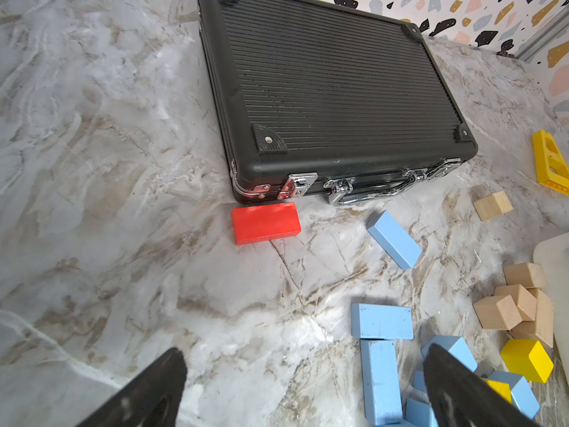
[INFO] end effector line-up move for the ribbed black case at pixel <338, 109>: 3 centimeters to the right; 7 centimeters up.
[INFO] forward reach from the jaw tips to the ribbed black case at pixel <338, 109>: 19 centimeters.
